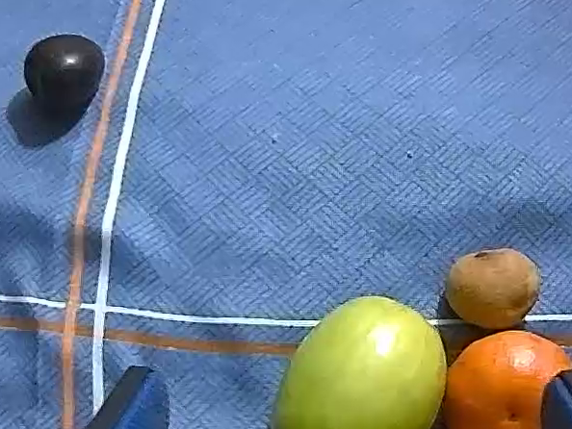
Trimming the picture strip by strip from its bottom, does the smooth green fruit @ <363, 385> survive longer than the rough little brown fruit @ <491, 290>?
A. no
B. yes
A
Working up from the photo's lower edge, would the orange @ <496, 380> be met sooner than the rough little brown fruit @ <491, 290>?
A. yes
B. no
A
Compared with the orange @ <496, 380>, which side edge of the frame is the smooth green fruit @ <363, 385> farther from, right or left?
A. left
B. right
B
